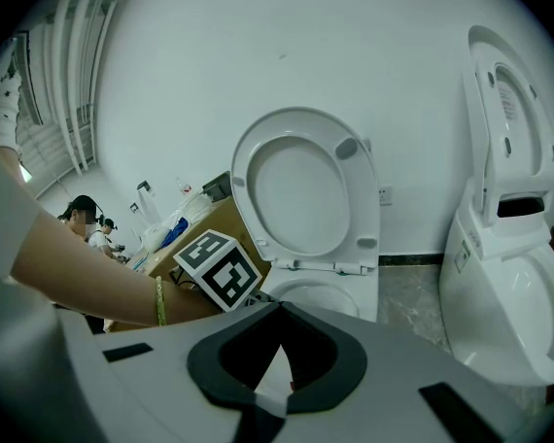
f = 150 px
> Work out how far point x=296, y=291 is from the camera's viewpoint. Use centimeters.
Approximately 47.7cm.
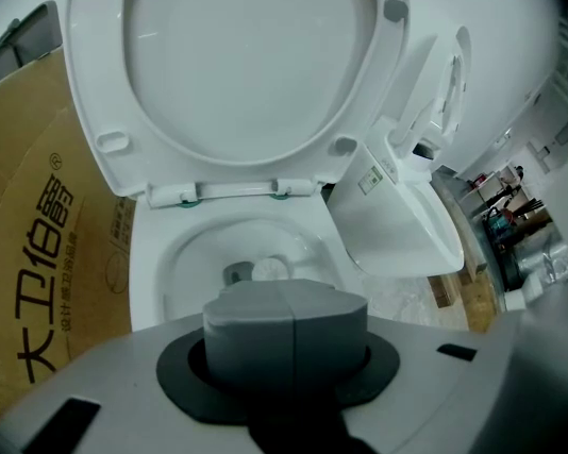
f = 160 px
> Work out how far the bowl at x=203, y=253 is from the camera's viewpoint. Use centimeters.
Approximately 29.8cm.
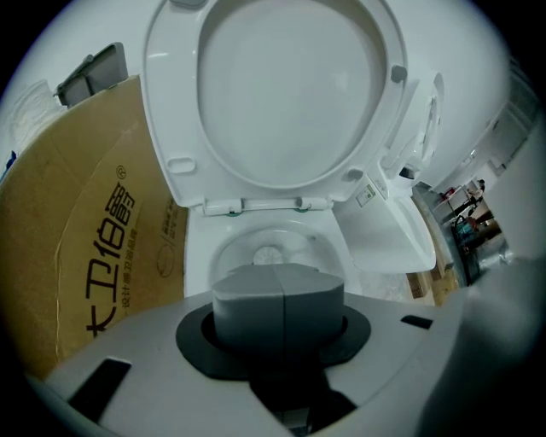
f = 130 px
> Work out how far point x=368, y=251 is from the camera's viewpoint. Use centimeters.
Approximately 57.4cm.
